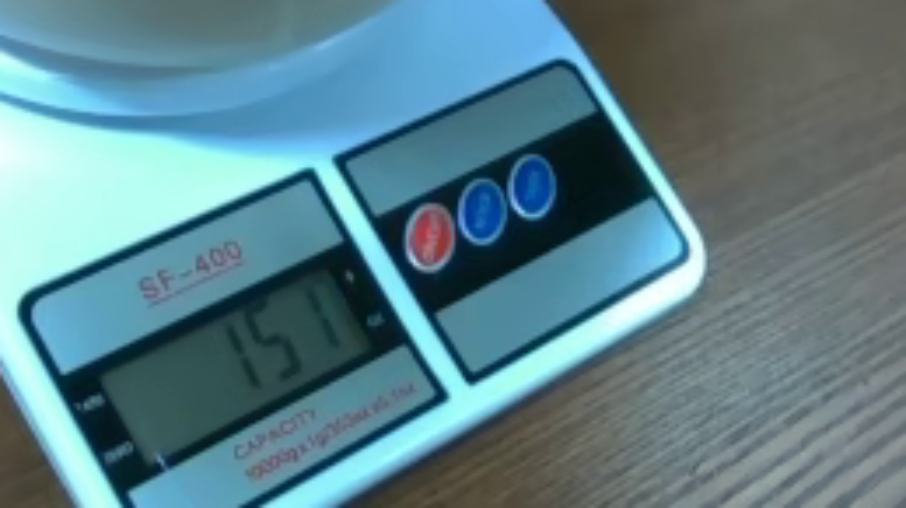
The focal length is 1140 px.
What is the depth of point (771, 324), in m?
0.278
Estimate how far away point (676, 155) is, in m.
0.292
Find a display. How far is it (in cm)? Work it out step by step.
Position in the image: (236, 366)
Edges: (128, 420), (348, 306)
Span in the image = √((348 − 128)² + (420 − 306)²) = 248 px
True span ≈ 5.0 cm
Distance from the camera = focal length × true span / span in the image = 1140 × 5.0 / 248 = 23.0 cm
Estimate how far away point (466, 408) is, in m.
0.232
